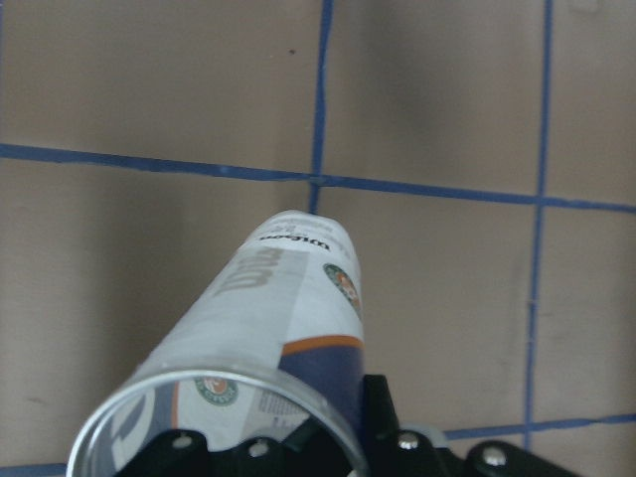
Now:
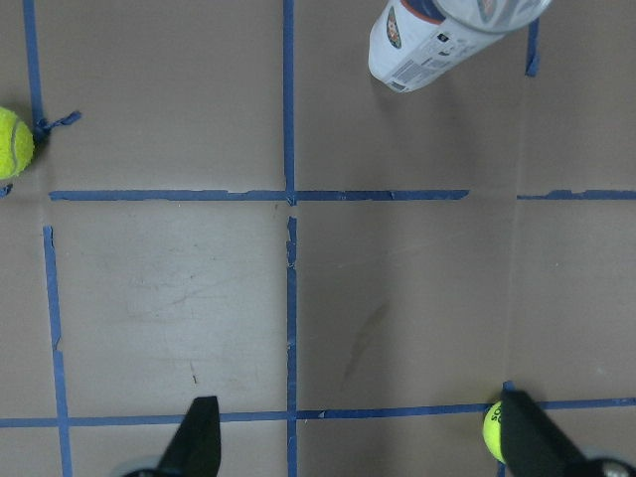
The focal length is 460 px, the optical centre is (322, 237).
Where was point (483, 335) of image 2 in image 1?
out of view
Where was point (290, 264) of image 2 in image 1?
out of view
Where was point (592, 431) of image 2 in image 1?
out of view
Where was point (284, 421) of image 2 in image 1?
out of view
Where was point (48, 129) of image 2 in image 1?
out of view
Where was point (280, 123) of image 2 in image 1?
out of view
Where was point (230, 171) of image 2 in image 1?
out of view
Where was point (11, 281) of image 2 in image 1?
out of view
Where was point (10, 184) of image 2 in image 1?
out of view
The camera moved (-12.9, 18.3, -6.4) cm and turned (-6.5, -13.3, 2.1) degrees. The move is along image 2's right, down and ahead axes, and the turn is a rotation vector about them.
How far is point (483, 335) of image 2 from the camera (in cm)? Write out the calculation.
Same point in image 1: out of view, so can't triangulate
Depth ≈ 50.5 cm
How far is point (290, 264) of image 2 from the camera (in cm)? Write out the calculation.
Same point in image 1: out of view, so can't triangulate
Depth ≈ 47.7 cm
